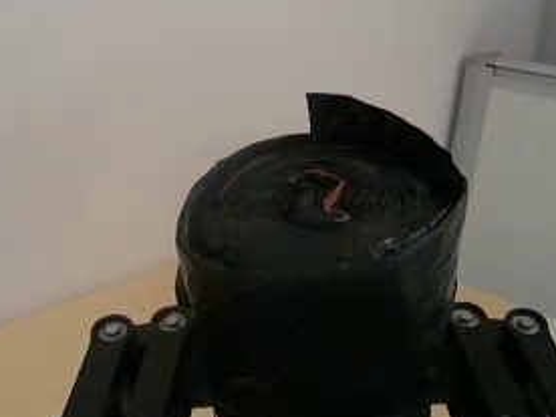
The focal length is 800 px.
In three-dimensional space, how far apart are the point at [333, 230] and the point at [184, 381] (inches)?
Roughly 1.6 inches in a straight line.
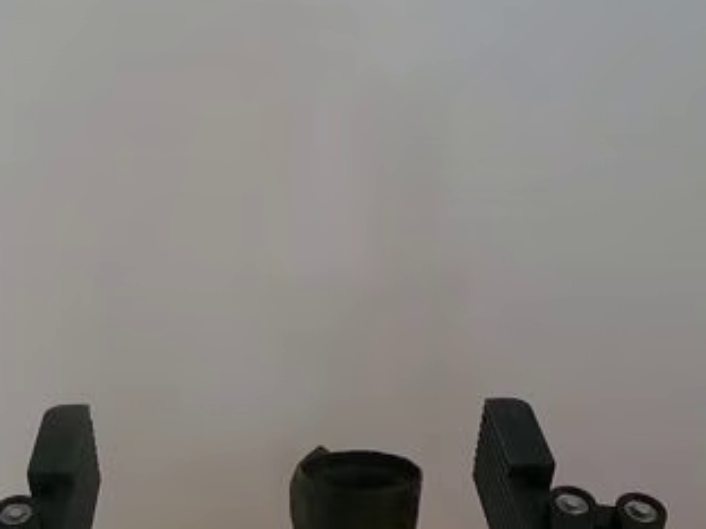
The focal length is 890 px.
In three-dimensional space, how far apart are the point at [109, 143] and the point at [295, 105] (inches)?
Roughly 3.4 inches in a straight line.
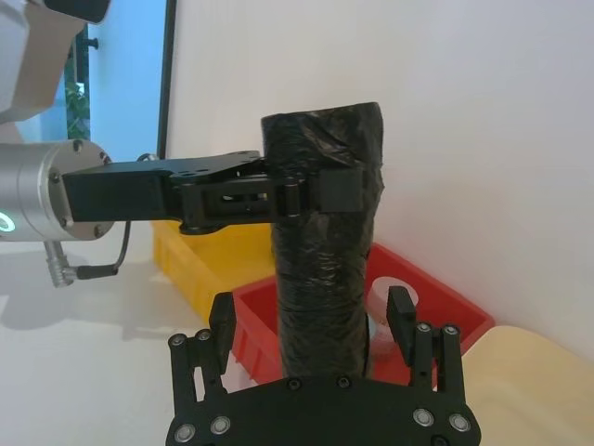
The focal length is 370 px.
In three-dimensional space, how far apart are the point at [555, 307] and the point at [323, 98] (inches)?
Roughly 15.7 inches in a straight line.
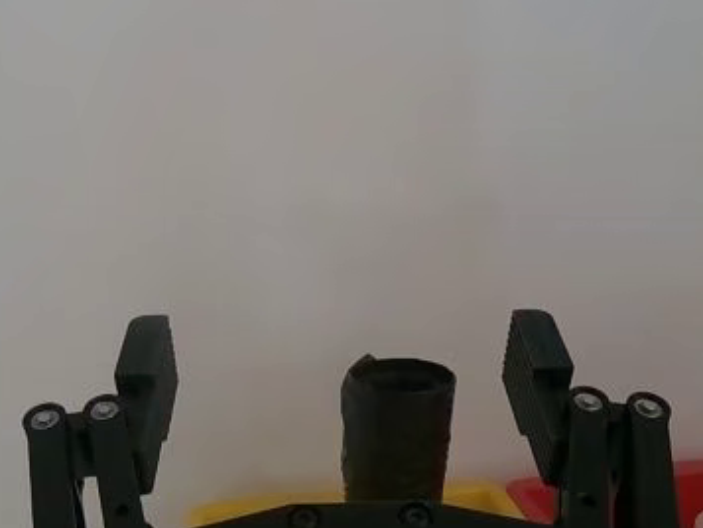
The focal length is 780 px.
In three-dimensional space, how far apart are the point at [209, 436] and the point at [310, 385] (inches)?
Roughly 2.6 inches in a straight line.
